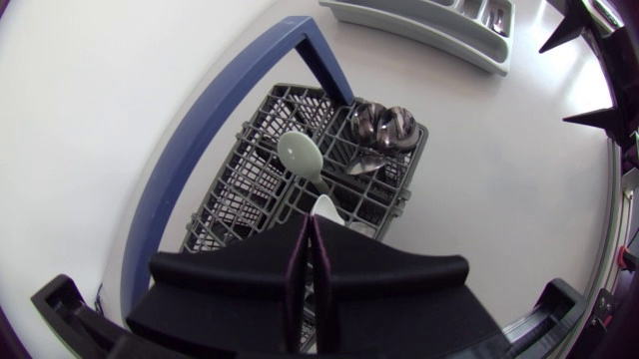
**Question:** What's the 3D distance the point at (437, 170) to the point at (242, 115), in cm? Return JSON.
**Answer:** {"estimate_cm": 32.3}

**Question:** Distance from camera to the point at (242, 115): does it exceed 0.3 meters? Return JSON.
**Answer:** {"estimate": true}

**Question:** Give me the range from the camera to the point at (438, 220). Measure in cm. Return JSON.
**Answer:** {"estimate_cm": 22.1}

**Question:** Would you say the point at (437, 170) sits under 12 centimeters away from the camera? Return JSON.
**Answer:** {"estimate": false}

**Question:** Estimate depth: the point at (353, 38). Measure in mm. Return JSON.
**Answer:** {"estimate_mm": 365}

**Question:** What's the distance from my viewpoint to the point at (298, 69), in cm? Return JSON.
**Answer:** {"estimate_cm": 38.0}

